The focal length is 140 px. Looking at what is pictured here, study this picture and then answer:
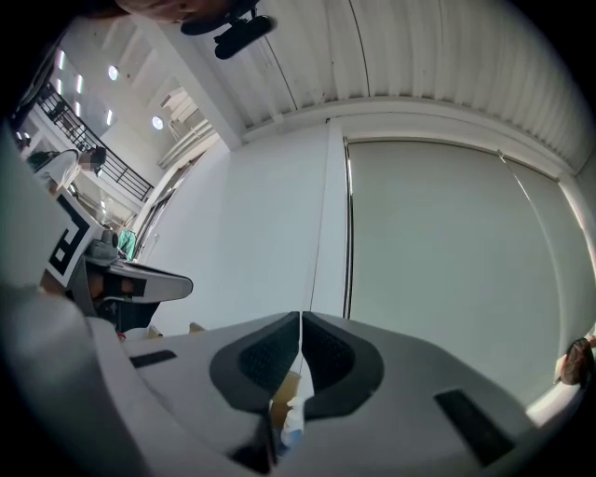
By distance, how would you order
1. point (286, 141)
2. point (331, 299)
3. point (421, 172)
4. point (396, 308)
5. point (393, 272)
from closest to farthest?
point (331, 299)
point (396, 308)
point (393, 272)
point (421, 172)
point (286, 141)

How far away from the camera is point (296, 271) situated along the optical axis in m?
0.526

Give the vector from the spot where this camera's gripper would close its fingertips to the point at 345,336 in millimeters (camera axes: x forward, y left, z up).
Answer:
(-41, -32, 1)

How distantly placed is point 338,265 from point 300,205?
14.11 inches

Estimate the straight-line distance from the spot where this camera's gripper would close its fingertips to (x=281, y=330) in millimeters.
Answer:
27

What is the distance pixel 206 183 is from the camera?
128.4cm

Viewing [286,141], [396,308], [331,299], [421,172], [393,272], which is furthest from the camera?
[286,141]

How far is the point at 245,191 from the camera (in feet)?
2.992

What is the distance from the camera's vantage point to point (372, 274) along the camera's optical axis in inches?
24.11

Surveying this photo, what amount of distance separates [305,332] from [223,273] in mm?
680

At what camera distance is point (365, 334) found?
6.5 centimetres

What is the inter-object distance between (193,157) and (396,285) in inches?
251.24

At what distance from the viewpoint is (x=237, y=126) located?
49.42 inches

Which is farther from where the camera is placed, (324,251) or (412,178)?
(412,178)

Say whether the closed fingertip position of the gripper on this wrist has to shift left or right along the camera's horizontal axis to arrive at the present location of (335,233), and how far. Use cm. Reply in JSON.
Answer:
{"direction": "right", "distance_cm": 14.3}

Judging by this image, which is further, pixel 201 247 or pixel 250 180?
pixel 250 180

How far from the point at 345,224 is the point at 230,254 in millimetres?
572

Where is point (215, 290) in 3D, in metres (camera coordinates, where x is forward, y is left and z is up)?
(0.610, 0.415, -0.244)

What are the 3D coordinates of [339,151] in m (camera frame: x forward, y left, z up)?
(0.775, -0.245, 0.556)

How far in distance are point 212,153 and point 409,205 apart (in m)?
2.669

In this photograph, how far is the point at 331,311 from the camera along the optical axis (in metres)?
0.403

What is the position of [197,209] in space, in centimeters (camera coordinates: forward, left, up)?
(108.2, 91.5, 28.1)

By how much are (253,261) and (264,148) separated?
113.7 centimetres

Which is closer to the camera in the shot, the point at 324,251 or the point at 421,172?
the point at 324,251

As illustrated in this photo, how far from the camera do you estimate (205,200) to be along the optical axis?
3.593ft

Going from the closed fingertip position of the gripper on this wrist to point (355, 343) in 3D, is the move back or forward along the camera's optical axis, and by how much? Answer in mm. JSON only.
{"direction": "back", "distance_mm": 48}

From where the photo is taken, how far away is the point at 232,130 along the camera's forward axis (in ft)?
3.991
